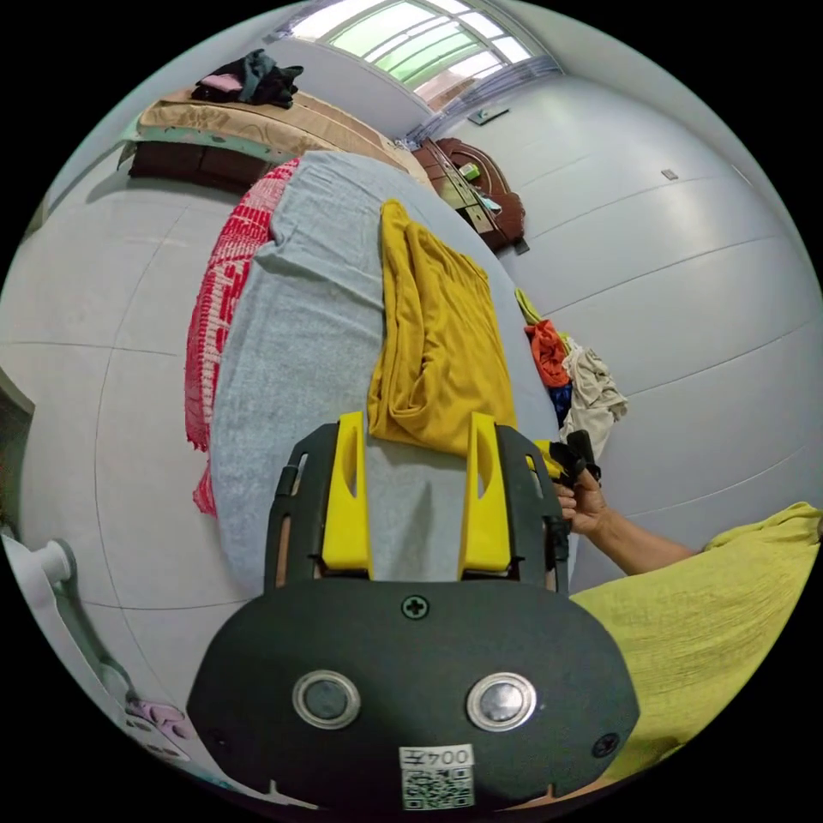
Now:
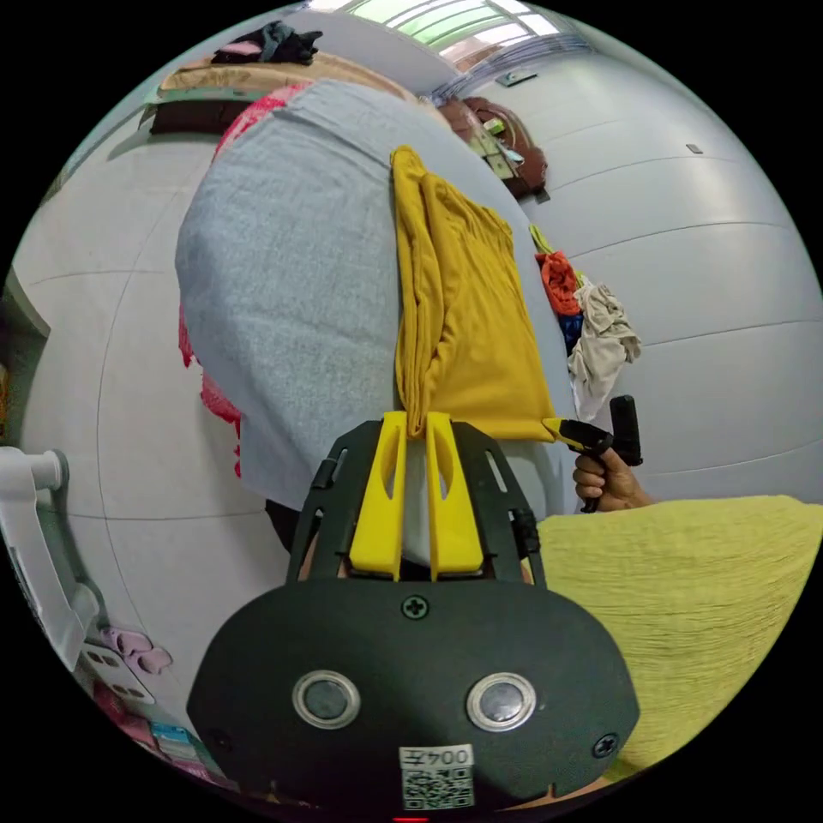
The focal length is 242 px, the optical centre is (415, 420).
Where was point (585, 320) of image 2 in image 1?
[575, 390]
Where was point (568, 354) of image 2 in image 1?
[560, 426]
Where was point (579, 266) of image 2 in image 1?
[563, 323]
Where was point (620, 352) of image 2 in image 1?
[608, 419]
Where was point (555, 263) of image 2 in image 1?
[545, 338]
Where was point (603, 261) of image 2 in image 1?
[585, 314]
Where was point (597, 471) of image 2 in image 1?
moved
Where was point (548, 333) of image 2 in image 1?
[542, 420]
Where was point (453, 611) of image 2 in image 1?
on the gripper
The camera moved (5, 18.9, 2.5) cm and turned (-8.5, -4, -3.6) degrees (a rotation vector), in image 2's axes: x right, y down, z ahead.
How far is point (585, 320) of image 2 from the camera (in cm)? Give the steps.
Same point in image 1: (575, 390)
Lens distortion: too large to triangulate
Estimated depth ≈ 76.5 cm
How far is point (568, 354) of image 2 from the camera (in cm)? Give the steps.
Same point in image 1: (560, 426)
Lens distortion: too large to triangulate
Estimated depth ≈ 84.7 cm
